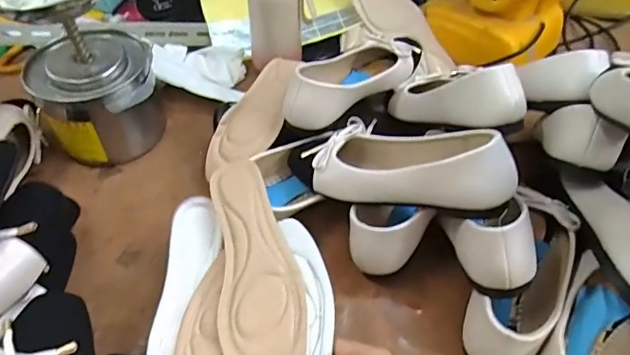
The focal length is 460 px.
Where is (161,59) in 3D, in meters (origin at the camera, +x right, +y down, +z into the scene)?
(-0.219, -0.168, 0.661)

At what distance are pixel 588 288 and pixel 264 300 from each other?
32.3 cm

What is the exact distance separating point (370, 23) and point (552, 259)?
0.436 m

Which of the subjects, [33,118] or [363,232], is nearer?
[363,232]

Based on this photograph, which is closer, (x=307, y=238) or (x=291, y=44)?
(x=307, y=238)

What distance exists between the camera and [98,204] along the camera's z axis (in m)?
0.547

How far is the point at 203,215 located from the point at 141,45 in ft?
0.804

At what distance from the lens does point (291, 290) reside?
15.44 inches

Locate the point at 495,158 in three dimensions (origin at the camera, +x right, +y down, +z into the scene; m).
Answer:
(0.155, -0.016, 0.397)

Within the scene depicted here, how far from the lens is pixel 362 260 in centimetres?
44.6

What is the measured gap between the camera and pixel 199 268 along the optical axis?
45.1 cm

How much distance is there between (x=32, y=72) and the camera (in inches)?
21.12

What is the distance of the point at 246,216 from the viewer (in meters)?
0.436

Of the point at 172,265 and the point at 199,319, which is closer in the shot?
the point at 199,319

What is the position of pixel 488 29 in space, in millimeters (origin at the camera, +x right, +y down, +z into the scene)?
(252, -214, 672)

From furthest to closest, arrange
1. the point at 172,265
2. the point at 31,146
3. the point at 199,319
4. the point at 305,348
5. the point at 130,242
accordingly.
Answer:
the point at 31,146
the point at 130,242
the point at 172,265
the point at 199,319
the point at 305,348

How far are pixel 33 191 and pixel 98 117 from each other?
150 millimetres

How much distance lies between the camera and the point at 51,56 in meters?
0.546

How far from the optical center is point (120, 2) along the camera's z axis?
2.616 ft

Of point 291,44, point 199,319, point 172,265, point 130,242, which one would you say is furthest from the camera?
point 291,44

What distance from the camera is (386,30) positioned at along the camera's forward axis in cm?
72.8

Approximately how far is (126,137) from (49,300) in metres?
0.239

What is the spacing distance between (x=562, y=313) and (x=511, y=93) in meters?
0.203
